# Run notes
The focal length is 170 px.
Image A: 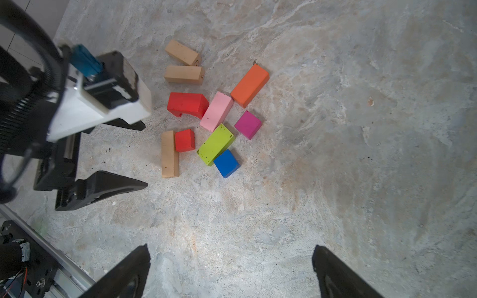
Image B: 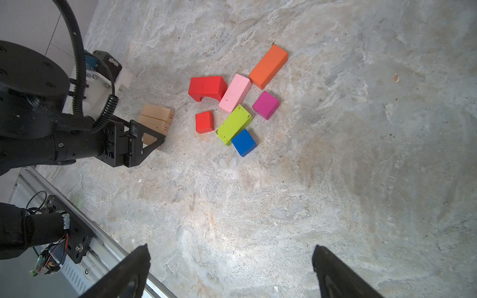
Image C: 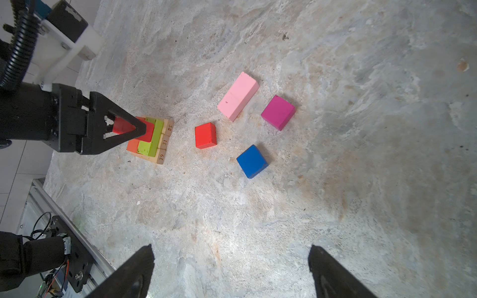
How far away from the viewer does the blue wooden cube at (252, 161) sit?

0.211 metres

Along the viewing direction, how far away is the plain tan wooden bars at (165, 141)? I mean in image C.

0.293 metres

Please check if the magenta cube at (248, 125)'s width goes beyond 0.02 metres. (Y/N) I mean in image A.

Y

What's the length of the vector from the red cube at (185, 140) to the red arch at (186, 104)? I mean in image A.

0.055 metres

